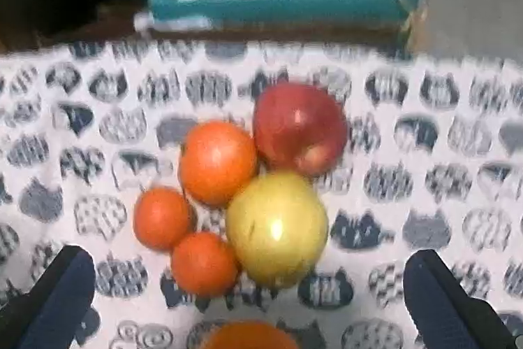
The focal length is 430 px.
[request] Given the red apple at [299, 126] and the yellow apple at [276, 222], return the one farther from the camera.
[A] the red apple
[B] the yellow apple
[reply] A
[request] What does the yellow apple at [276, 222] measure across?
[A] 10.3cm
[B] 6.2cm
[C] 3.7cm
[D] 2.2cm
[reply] B
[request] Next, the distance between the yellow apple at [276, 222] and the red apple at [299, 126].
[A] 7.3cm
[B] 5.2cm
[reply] A
